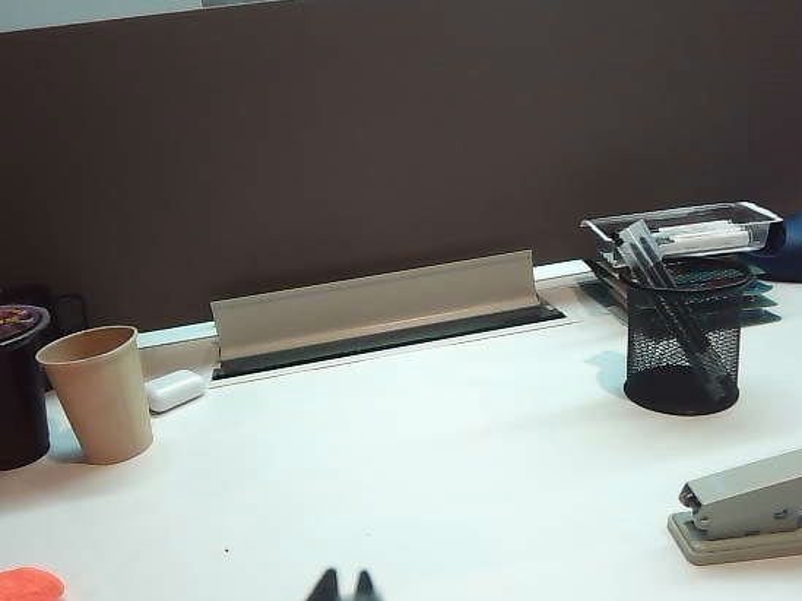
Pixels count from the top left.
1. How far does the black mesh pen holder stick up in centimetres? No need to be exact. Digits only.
10
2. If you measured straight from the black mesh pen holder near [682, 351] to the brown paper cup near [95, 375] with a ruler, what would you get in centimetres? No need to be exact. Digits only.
43
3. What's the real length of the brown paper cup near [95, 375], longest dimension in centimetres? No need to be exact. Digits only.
11
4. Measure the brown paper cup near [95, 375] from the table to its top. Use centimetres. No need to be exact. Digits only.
9
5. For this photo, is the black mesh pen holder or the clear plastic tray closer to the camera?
black mesh pen holder
